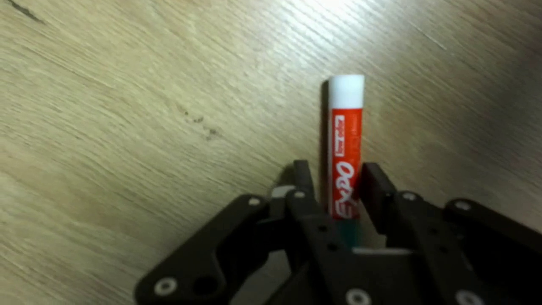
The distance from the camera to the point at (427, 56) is 7.0 inches.
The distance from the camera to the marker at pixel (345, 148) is 6.7 inches.
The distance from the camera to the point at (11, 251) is 7.5 inches.
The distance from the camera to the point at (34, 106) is 7.0 inches.
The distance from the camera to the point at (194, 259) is 3.5 inches.
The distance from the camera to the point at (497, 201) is 7.7 inches.
